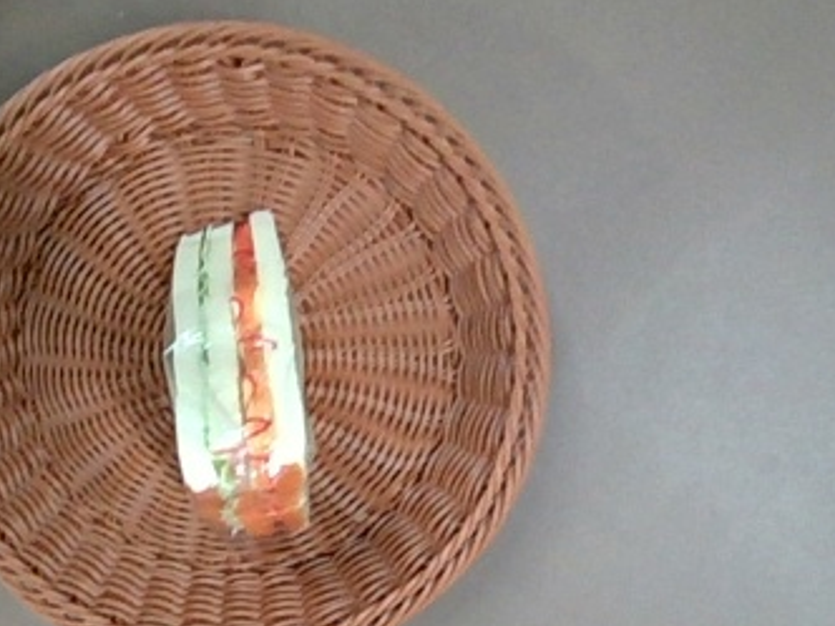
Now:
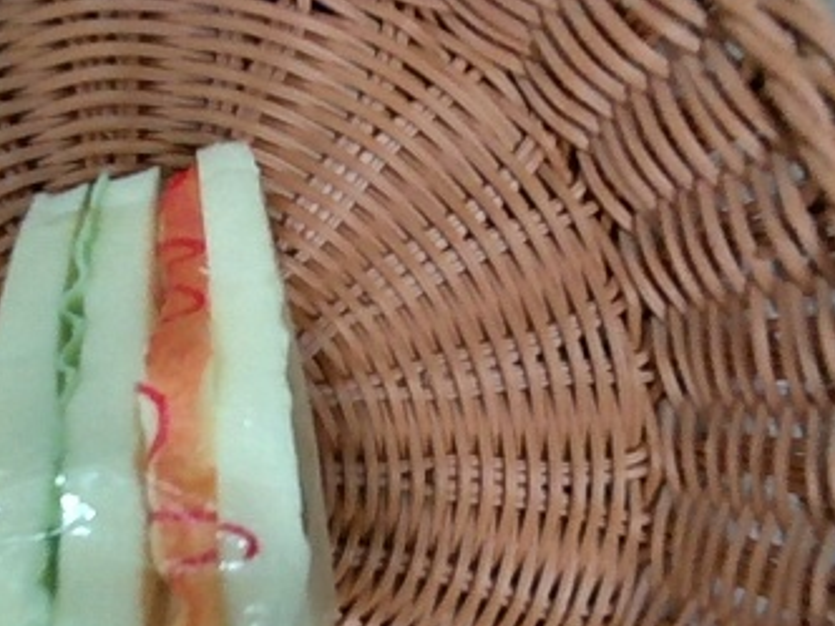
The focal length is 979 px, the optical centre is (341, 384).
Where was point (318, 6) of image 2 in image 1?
[297, 153]
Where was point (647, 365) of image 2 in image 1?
[448, 302]
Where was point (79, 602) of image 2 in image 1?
[216, 361]
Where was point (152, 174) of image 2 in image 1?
[230, 226]
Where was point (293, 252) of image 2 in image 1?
[290, 256]
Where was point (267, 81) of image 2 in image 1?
[277, 185]
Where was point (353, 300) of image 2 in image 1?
[317, 276]
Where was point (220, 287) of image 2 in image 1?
[260, 266]
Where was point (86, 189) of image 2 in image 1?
[203, 232]
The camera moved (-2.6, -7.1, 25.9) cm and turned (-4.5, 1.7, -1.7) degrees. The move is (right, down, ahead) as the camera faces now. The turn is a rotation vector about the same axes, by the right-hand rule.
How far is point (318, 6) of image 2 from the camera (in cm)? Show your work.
In image 1: (297, 153)
Lens distortion: small
With the camera's turn undone = (297, 153) rotated by (4.5, -1.7, 1.7) degrees = (275, 68)
Disparity in y = 68 - 6 = 62 px
Pixels from centre = 68 - 384 = -316 px
Depth = (focal length · move down - pixels from centre · move ahead) / disparity = (979 · (-7.1) - (-316) · 25.9) / 62 = (-6950.9 - (-8184.4)) / 62 = 1233.5 / 62 = 19.9 cm
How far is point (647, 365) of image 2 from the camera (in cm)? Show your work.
In image 1: (448, 302)
Lens distortion: small
With the camera's turn undone = (448, 302) rotated by (4.5, -1.7, 1.7) degrees = (423, 227)
Disparity in x = 423 - 647 = -224 px
Pixels from centre = 423 - 341 = 82 px
Depth = (focal length · move right - pixels from centre · move ahead) / disparity = (979 · (-2.6) - 82 · 25.9) / (-224) = (-2545.4 - 2123.8) / (-224) = -4669.2 / (-224) = 20.8 cm
